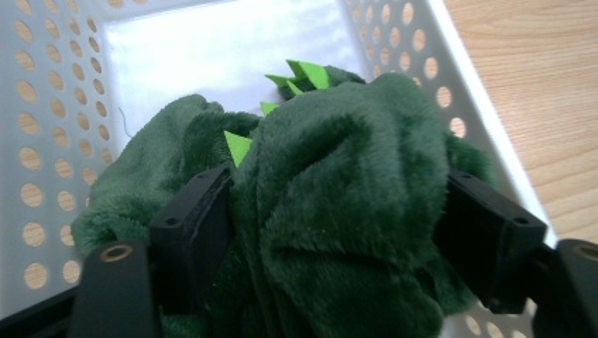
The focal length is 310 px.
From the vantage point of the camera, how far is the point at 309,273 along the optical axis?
7.4 cm

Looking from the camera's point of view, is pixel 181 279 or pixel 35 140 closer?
pixel 181 279

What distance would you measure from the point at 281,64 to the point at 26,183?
0.461 feet

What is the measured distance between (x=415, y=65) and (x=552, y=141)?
12.0cm

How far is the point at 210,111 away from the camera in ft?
0.441

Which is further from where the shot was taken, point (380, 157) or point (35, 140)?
point (35, 140)

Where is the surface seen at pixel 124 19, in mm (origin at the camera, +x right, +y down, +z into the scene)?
(-111, -96, 193)

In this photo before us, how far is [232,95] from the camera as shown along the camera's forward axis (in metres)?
0.187

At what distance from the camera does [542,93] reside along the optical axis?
0.644 feet

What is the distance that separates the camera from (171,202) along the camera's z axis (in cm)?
7.5

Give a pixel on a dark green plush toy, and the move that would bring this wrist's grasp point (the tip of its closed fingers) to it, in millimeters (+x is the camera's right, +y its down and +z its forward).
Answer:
(353, 141), offset (4, -14, -37)

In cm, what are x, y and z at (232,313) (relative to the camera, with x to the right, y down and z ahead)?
(-2.7, 5.9, 12.4)

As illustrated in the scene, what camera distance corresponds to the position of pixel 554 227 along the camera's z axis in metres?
0.175

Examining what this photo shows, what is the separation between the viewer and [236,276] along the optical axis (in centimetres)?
11.8

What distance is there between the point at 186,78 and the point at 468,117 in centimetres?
15.7

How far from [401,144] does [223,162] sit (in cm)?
7.1

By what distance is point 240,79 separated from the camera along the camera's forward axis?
190mm

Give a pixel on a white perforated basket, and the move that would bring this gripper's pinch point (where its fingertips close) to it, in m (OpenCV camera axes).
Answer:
[44, 106], offset (-0.115, -0.034, 0.012)
